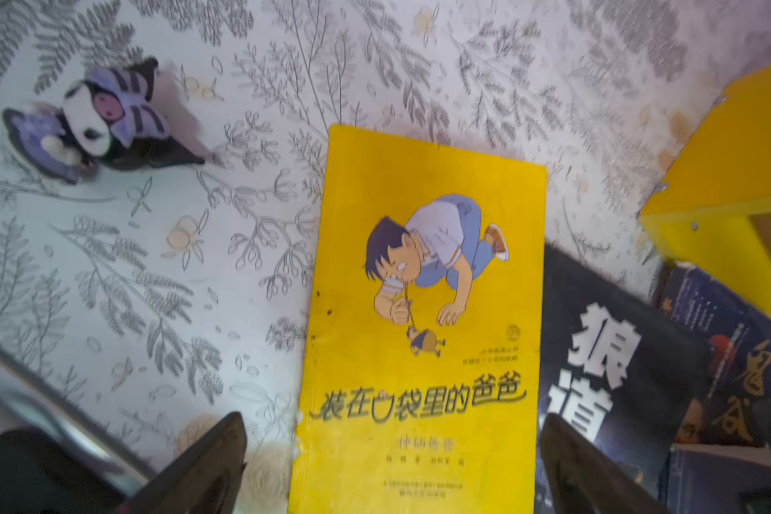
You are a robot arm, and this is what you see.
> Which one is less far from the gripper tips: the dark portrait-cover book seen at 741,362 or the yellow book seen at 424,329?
The yellow book.
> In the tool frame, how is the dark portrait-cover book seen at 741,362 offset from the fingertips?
31.3 cm to the right, 11.0 cm down, 13.6 cm forward.
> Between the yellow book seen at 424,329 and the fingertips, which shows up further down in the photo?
The fingertips.
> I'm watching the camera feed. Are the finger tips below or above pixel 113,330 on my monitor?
Below.
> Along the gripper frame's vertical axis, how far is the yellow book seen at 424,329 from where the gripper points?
3.3 cm down.
